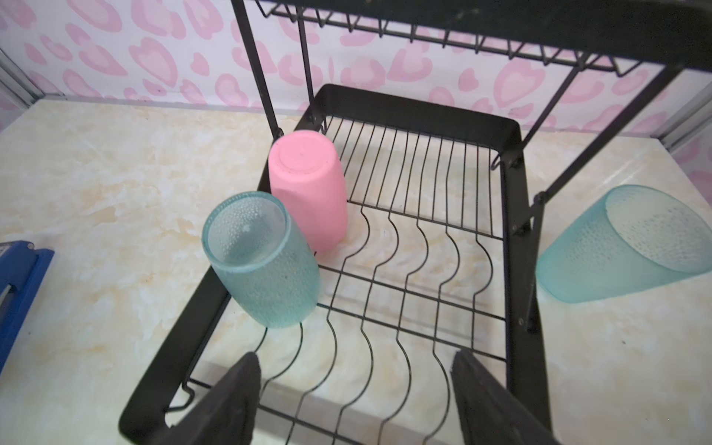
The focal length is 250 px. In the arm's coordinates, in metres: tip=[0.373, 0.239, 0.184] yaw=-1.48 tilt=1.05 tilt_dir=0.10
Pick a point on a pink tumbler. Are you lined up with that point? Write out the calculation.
Pink tumbler: at (307, 183)
Going straight down, the gripper lands at: (354, 387)
Gap right in the image ≈ -0.036 m
Gap up in the image ≈ 0.129 m
Image right, in the arm's axes = (cos(yaw), sin(yaw)) = (cos(-1.48), sin(-1.48)) = (0.091, -0.996)
Image up, in the arm's axes = (-sin(yaw), cos(yaw)) = (0.996, 0.091)
Move = gap right × image right + gap up × image up = -0.036 × (0.091, -0.996) + 0.129 × (0.996, 0.091) = (0.125, 0.048) m
Target = tip + move = (0.373, 0.239) + (0.125, 0.048) = (0.498, 0.287) m
Distance to move = √(0.125² + 0.048²) = 0.134 m
Lined up (within 0.02 m)? 0.134 ≥ 0.02, so no
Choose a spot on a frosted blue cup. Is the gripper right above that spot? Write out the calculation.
Frosted blue cup: at (256, 247)
Going straight down, the gripper lands at: (354, 387)
Gap right in the image ≈ -0.062 m
Gap up in the image ≈ 0.067 m
Image right, in the arm's axes = (cos(yaw), sin(yaw)) = (cos(-1.48), sin(-1.48)) = (0.091, -0.996)
Image up, in the arm's axes = (-sin(yaw), cos(yaw)) = (0.996, 0.091)
Move = gap right × image right + gap up × image up = -0.062 × (0.091, -0.996) + 0.067 × (0.996, 0.091) = (0.061, 0.068) m
Target = tip + move = (0.373, 0.239) + (0.061, 0.068) = (0.434, 0.307) m
Distance to move = √(0.061² + 0.068²) = 0.091 m
Lined up (within 0.02 m)? 0.091 ≥ 0.02, so no
